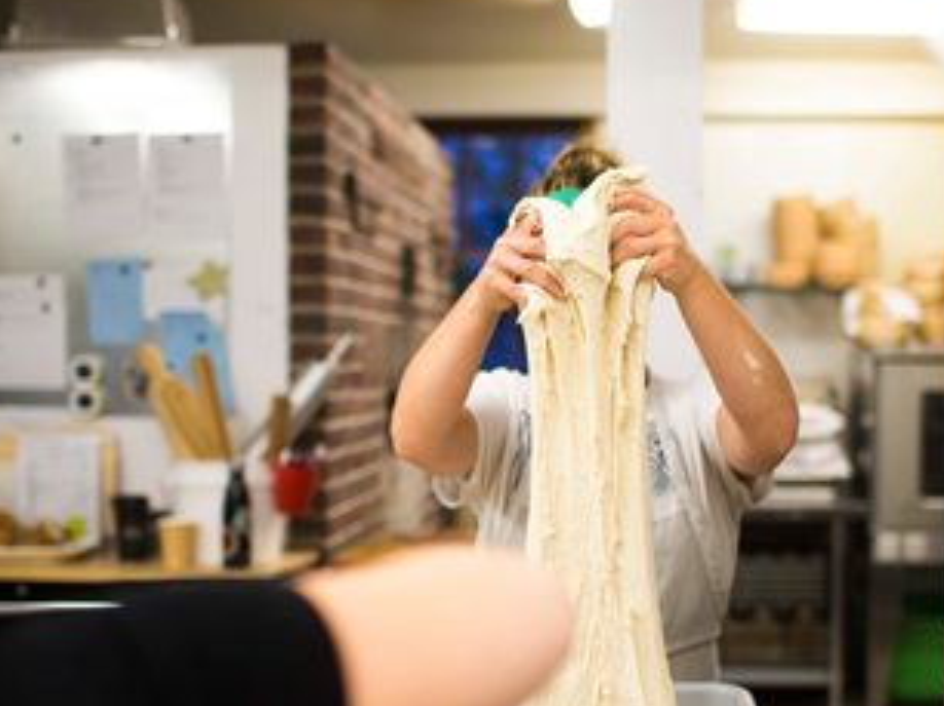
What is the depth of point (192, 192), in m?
3.471
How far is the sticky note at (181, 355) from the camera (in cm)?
348.8
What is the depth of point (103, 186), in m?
3.508
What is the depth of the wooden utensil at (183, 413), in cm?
329.7
